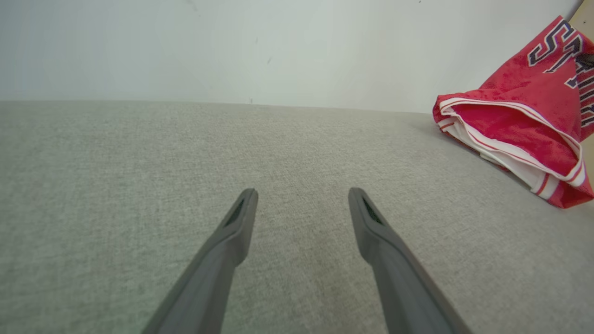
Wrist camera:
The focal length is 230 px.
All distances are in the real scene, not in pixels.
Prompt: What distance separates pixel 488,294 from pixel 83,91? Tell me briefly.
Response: About 58.8 cm apart.

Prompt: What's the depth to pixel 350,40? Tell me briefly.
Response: Roughly 54.9 cm from the viewpoint.

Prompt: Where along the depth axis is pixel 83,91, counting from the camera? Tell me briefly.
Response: Roughly 38.0 cm from the viewpoint.

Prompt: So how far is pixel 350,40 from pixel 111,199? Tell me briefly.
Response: Close to 60.4 cm.

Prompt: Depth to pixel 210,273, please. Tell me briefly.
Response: 6.3 cm from the camera.

